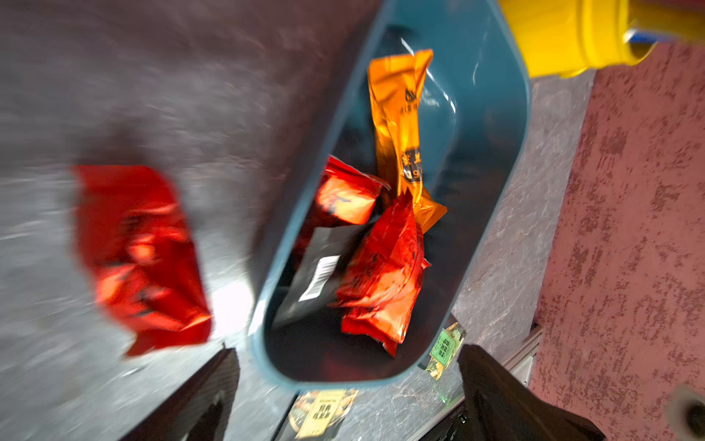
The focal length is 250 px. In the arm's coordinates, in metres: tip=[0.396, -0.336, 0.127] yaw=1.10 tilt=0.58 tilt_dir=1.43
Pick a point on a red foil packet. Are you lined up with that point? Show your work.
Red foil packet: at (133, 237)
Where the gripper would land: (293, 283)
Error right in the image ~ -0.067 m
Error up in the image ~ 0.037 m
Image right, in the arm's axes = (cos(yaw), sin(yaw)) = (cos(1.10), sin(1.10)) = (0.454, 0.891)
Image up, in the arm's axes = (-sin(yaw), cos(yaw)) = (-0.891, 0.454)
Move = error right * image right + error up * image up = -0.067 * (0.454, 0.891) + 0.037 * (-0.891, 0.454) = (-0.063, -0.043) m
Target = tip + move = (0.396, -0.336) + (-0.063, -0.043) = (0.333, -0.379) m
Distance to move = sqrt((-0.063)**2 + (-0.043)**2) = 0.076 m
Lined up (within 0.02 m)? 0.076 >= 0.02, so no
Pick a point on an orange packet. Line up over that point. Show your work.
Orange packet: at (395, 74)
Where the gripper would land: (293, 283)
Error right in the image ~ 0.082 m
Error up in the image ~ 0.115 m
Image right, in the arm's axes = (cos(yaw), sin(yaw)) = (cos(1.10), sin(1.10)) = (0.454, 0.891)
Image up, in the arm's axes = (-sin(yaw), cos(yaw)) = (-0.891, 0.454)
Move = error right * image right + error up * image up = 0.082 * (0.454, 0.891) + 0.115 * (-0.891, 0.454) = (-0.065, 0.125) m
Target = tip + move = (0.396, -0.336) + (-0.065, 0.125) = (0.331, -0.211) m
Distance to move = sqrt((-0.065)**2 + 0.125**2) = 0.141 m
Lined up before moving (within 0.02 m)? 0.141 >= 0.02, so no
